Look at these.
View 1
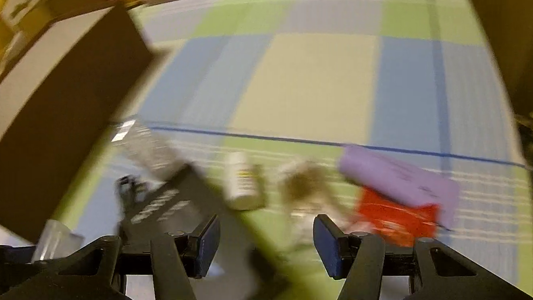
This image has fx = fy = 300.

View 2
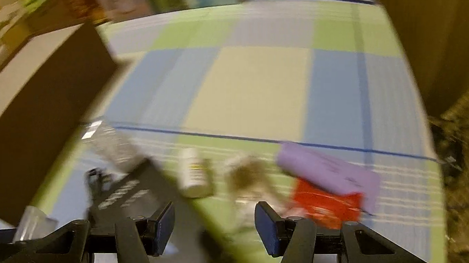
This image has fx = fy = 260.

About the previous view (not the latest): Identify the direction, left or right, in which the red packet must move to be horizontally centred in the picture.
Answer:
left
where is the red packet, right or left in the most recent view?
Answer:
right
